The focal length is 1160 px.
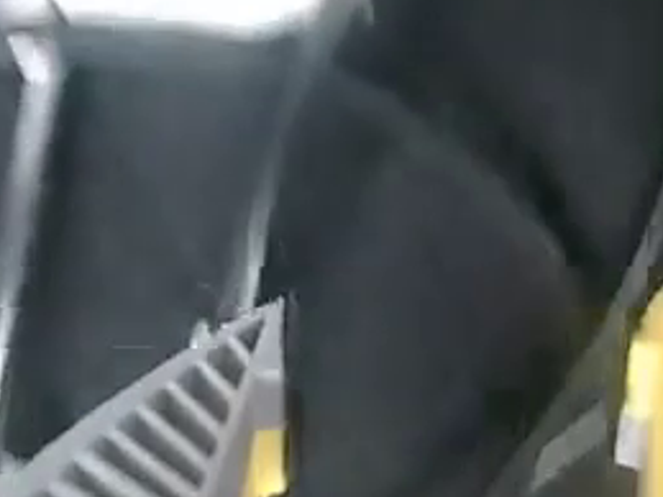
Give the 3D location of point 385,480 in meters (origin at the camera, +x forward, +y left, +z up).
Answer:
(0.161, -0.007, -0.031)

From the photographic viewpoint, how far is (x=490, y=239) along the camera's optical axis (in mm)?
143

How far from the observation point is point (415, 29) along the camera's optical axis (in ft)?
0.429

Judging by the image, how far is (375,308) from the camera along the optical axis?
5.82 inches

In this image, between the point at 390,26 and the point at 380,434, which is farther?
the point at 380,434

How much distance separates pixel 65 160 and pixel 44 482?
50 millimetres

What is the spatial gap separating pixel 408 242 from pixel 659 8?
41 millimetres

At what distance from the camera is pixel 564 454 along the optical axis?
0.158m

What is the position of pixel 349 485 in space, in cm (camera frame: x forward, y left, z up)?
(16.1, -0.3, -3.2)

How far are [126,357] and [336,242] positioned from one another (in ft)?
0.104

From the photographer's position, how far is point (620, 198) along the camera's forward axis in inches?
5.51

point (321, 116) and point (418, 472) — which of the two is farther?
point (418, 472)

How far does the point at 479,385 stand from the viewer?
15.3 cm

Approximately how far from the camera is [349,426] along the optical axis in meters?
0.156

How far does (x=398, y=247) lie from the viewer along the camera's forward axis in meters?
0.143

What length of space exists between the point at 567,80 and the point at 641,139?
12mm

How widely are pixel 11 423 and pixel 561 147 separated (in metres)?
0.080

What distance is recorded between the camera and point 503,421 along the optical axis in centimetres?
15.6

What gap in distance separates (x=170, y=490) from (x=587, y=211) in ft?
0.213

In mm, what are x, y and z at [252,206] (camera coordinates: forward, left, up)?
(141, 10, 5)
